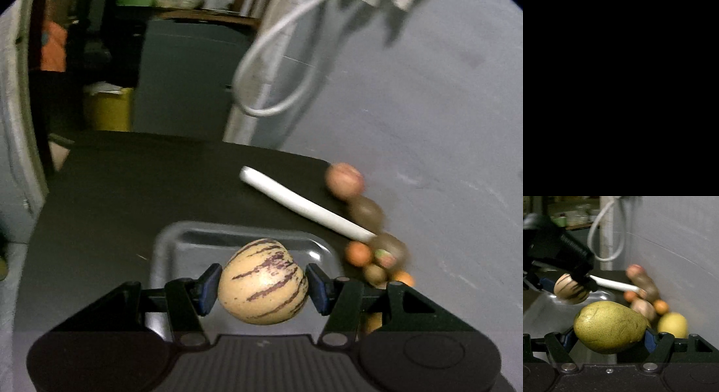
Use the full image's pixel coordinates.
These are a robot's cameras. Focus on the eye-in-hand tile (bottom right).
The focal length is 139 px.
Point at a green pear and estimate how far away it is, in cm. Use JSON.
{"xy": [610, 326], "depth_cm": 10.1}
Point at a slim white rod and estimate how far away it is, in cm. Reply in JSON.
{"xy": [615, 283], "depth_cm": 39.8}
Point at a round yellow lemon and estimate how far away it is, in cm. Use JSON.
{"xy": [673, 324], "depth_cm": 21.0}
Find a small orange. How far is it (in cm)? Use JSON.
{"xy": [660, 307], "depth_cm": 29.3}
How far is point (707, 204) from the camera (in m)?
0.131
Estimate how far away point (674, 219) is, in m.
0.235
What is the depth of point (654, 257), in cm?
36.7
